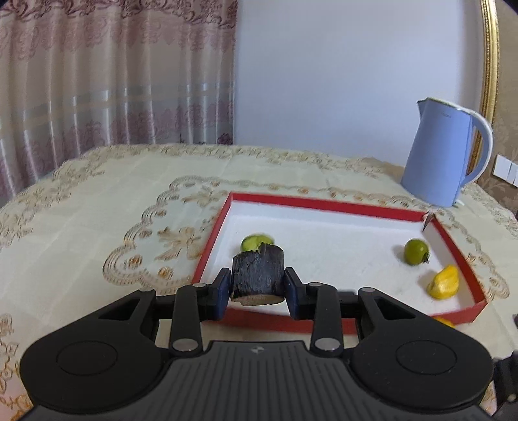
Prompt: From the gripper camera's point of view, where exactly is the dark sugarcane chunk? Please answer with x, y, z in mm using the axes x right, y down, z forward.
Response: (0, 31, 131)

